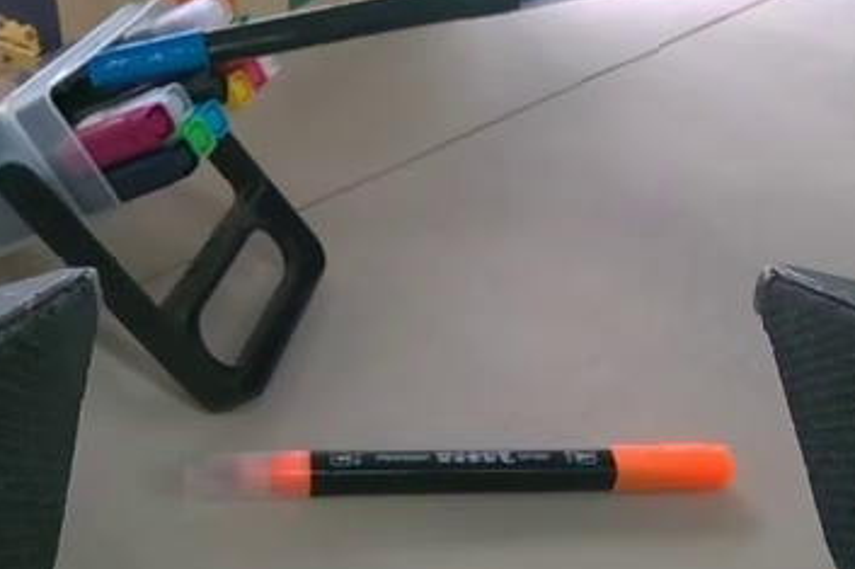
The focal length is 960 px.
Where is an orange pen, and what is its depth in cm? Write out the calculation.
Pixel: (471, 466)
Endpoints: (202, 473), (735, 466)
Size in pixels = √((735 - 202)² + (473 - 466)²) = 533 px
True size ≈ 13.9 cm
Depth = focal length × true size / size in pixels = 960 × 13.9 / 533 = 25.0 cm
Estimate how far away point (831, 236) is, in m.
0.35
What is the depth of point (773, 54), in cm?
49.0
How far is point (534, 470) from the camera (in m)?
0.25
